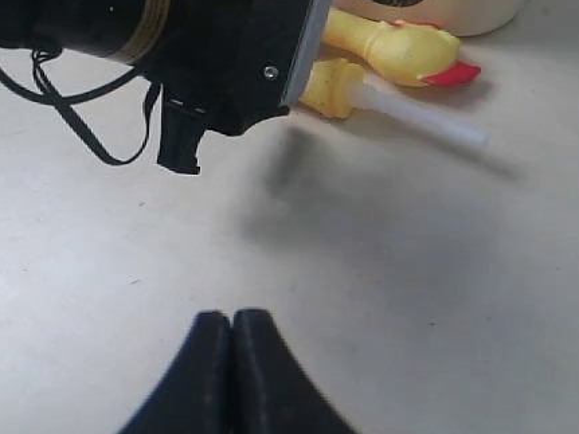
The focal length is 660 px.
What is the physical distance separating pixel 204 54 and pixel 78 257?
0.600ft

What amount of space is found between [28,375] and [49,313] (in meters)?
0.039

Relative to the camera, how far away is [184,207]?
1.451 feet

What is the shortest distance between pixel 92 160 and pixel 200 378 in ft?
1.349

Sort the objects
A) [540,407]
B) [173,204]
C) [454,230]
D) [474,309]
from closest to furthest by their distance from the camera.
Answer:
[540,407] → [474,309] → [454,230] → [173,204]

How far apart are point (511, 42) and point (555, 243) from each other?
173 mm

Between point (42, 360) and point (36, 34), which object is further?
point (42, 360)

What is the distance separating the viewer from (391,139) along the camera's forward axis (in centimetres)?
45.7

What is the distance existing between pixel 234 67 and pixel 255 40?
1.6 centimetres

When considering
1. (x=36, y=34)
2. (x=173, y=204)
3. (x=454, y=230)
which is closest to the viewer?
(x=36, y=34)

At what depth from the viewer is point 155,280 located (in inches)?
16.24

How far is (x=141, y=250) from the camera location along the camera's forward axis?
1.398 ft

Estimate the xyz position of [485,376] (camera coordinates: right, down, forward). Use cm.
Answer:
(10.1, 8.2, 36.2)

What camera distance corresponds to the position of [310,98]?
0.459m

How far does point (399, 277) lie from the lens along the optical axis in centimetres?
39.8

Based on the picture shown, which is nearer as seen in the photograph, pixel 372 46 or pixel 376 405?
pixel 376 405

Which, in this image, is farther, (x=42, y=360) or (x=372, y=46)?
(x=372, y=46)

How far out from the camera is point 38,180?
18.51 inches

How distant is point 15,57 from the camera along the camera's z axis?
555mm

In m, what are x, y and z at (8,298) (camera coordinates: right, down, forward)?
(-0.180, 0.053, 0.415)

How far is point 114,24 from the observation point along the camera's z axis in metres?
0.282

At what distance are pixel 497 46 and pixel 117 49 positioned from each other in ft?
1.016

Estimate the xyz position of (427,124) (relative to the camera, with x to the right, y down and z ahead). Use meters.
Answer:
(0.089, -0.060, 0.435)
